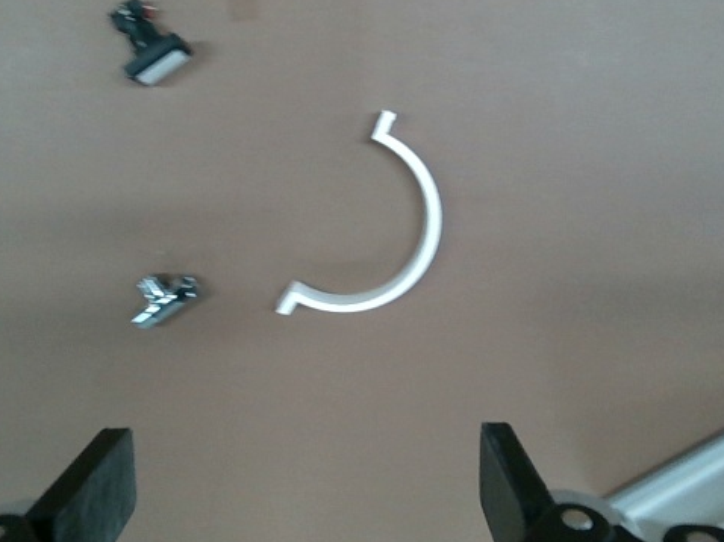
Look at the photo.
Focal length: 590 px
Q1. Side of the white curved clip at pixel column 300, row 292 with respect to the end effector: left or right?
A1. left

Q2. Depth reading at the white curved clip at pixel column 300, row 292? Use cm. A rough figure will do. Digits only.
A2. 51

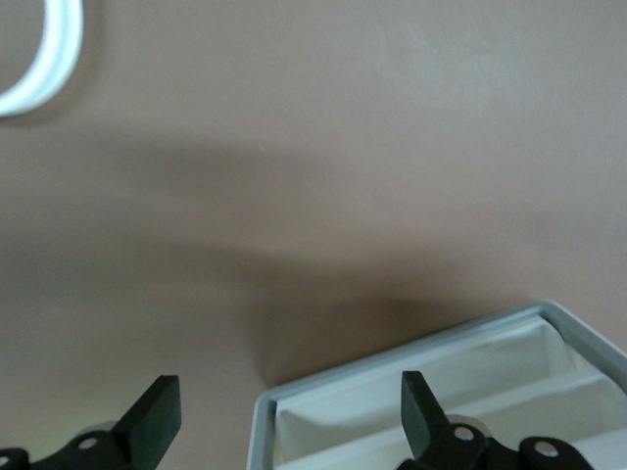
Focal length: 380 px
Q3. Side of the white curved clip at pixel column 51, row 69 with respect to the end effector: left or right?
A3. left

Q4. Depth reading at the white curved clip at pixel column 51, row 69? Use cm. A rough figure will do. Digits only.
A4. 24

